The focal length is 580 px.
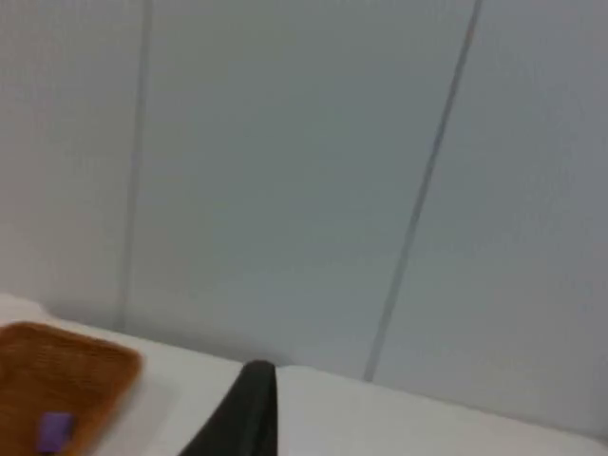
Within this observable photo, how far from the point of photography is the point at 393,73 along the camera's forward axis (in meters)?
0.695

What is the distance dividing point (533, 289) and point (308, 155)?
34.6 cm

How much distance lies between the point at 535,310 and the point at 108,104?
2.078ft

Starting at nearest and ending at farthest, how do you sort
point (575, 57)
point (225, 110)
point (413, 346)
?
point (575, 57) < point (225, 110) < point (413, 346)

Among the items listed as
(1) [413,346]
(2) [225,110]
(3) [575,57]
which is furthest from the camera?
(1) [413,346]

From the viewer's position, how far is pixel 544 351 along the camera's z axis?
80.4 centimetres

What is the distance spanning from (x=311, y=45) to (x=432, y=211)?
0.259 meters

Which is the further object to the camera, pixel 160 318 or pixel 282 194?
pixel 160 318

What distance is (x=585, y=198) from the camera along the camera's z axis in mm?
713

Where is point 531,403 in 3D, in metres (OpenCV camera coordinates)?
(0.328, 0.228, 0.839)

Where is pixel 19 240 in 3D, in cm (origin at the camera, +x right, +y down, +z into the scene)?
(-42.9, -0.6, 88.5)

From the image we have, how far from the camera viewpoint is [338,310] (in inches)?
32.89

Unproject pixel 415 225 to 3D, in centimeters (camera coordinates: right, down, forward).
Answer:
(14.9, -2.5, 76.6)

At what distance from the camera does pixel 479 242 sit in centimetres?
75.9

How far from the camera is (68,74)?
77.3cm

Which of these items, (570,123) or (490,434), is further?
(490,434)

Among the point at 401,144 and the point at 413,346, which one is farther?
the point at 413,346

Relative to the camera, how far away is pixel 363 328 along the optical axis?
83.9 cm

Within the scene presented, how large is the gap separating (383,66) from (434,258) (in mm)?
260

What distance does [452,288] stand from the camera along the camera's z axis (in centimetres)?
79.1

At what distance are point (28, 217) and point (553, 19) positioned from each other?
2.454 ft

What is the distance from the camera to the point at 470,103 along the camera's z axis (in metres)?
0.693

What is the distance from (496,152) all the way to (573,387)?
1.180 ft
